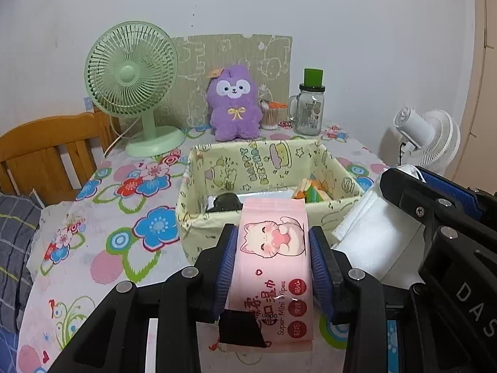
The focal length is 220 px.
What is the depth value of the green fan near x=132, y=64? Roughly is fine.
34 cm
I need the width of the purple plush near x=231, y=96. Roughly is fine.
12 cm
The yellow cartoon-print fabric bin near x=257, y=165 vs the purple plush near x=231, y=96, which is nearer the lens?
the yellow cartoon-print fabric bin
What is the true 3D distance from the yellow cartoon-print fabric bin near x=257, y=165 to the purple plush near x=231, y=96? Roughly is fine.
29 cm
